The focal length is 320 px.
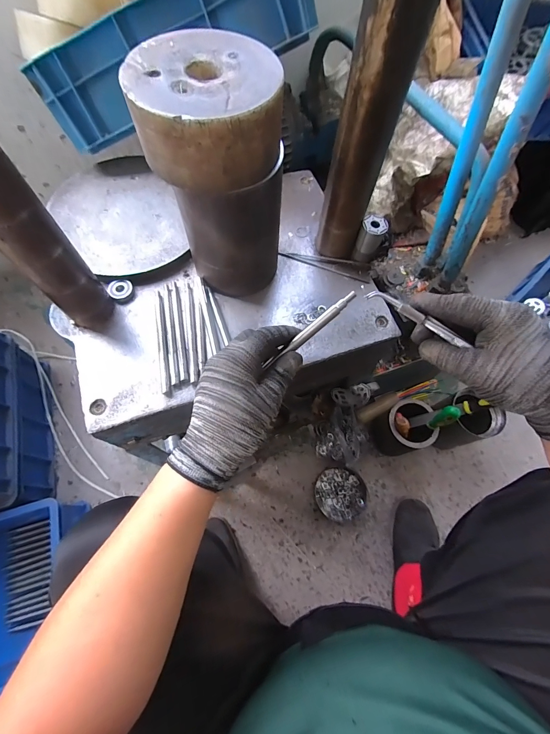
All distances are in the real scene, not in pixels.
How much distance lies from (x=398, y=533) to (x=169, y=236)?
77.0 cm

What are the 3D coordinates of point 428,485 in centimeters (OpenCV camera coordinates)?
(38.8, 30.1, 82.1)

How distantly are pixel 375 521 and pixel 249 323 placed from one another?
0.604 m

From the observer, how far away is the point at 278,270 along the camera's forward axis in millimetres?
524

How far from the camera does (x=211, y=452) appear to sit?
10.99 inches

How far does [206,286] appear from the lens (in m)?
0.489

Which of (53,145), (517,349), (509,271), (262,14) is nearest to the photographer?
(517,349)

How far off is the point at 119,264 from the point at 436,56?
30.92 inches

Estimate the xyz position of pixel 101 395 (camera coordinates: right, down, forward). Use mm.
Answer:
(-233, 38, 436)

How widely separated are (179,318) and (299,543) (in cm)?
59.5

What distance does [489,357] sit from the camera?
0.894 ft

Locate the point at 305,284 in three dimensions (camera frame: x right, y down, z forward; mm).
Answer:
(48, -131, 516)

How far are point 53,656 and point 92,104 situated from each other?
684mm

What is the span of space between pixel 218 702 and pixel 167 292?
490mm

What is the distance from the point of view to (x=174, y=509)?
0.274 meters

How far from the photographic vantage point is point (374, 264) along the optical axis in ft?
2.167

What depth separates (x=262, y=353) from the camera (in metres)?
0.301

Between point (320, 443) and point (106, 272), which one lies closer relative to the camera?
point (106, 272)

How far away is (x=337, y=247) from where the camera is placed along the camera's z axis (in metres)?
0.515

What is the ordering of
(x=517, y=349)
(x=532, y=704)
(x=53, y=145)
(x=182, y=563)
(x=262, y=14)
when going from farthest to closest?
1. (x=53, y=145)
2. (x=262, y=14)
3. (x=532, y=704)
4. (x=182, y=563)
5. (x=517, y=349)

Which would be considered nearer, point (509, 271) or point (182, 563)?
point (182, 563)

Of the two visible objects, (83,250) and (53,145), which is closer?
(83,250)

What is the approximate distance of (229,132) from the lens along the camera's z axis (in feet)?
0.926
